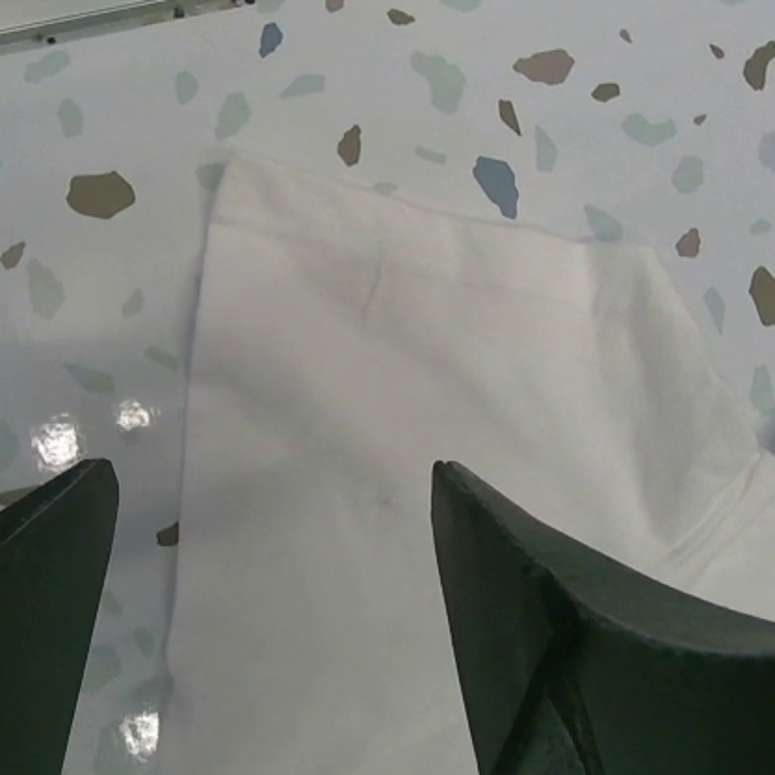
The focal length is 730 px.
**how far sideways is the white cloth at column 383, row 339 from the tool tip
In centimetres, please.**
right by 3.1cm

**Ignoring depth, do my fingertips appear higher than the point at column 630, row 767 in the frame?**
yes

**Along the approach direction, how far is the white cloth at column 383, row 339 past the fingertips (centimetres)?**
7.2cm

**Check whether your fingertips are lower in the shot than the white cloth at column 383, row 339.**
yes

